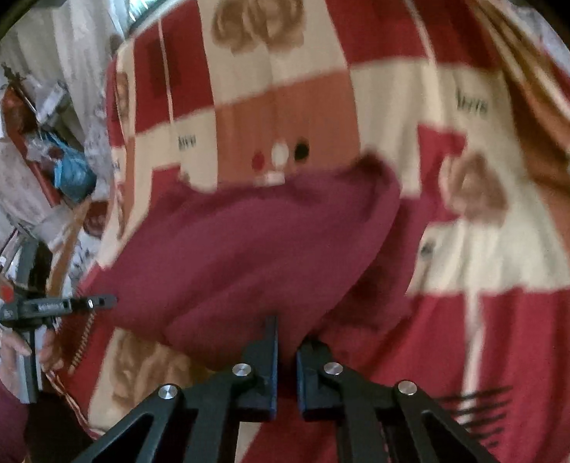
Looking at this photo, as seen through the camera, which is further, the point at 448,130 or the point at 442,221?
the point at 448,130

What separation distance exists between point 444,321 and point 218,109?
17.39 inches

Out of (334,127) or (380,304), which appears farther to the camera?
(334,127)

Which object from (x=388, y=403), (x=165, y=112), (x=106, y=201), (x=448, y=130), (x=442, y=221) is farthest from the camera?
(x=106, y=201)

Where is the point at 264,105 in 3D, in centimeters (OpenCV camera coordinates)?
(-3.1, -20.5, 34.7)

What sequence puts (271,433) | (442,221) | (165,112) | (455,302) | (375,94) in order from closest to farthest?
1. (271,433)
2. (455,302)
3. (442,221)
4. (375,94)
5. (165,112)

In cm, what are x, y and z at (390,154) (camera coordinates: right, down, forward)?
(13.3, -10.2, 27.3)

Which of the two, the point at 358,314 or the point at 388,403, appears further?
the point at 358,314

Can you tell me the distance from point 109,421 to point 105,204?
0.616 metres

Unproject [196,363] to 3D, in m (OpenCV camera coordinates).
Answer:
(-0.077, 0.112, 0.172)

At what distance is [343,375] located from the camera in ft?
0.233

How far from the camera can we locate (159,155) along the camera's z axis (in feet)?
1.501

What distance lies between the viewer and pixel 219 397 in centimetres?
6.0

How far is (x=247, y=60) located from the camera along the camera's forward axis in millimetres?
326

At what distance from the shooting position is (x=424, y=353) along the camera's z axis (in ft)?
0.390

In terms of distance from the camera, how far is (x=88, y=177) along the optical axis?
826 mm

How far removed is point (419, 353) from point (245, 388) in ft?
0.379

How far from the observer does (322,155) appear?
0.322m

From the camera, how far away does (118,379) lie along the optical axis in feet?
0.606

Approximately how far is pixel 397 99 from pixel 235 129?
0.263 meters

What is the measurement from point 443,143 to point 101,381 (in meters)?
0.534

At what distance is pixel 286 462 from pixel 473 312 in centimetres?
16.1

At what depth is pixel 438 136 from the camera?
24.4 centimetres
